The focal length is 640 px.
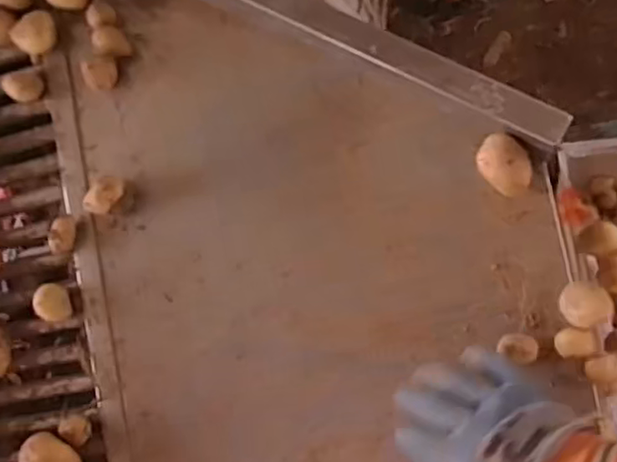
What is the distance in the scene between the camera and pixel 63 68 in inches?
25.10

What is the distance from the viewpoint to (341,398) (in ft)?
1.805

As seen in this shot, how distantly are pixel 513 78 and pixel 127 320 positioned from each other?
0.896 metres

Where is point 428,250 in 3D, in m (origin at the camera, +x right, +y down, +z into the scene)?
(0.103, 0.017, 0.550)

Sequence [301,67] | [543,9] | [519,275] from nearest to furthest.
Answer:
[519,275]
[301,67]
[543,9]

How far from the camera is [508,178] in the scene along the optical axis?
0.505m

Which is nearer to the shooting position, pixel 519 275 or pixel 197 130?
pixel 519 275

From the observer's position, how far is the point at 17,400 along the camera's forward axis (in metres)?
0.629

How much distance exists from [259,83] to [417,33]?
2.434ft

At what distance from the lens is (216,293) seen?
59.4 cm

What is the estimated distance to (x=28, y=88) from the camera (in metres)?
0.635

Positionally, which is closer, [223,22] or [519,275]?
[519,275]

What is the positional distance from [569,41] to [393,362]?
87.8 centimetres

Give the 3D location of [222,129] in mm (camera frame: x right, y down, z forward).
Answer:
(-78, -92, 603)

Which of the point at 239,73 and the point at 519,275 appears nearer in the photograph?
the point at 519,275

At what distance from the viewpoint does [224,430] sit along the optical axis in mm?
571

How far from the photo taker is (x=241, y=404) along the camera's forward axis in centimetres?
57.1

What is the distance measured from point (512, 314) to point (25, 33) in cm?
50.4

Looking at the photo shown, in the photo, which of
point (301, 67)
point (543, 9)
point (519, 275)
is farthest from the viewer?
point (543, 9)

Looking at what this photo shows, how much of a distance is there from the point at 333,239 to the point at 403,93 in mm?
138

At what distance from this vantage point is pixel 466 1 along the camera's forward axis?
1.238 meters

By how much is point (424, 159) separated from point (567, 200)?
156 millimetres

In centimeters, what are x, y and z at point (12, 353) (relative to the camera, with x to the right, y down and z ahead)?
(-29.0, 12.1, 62.5)
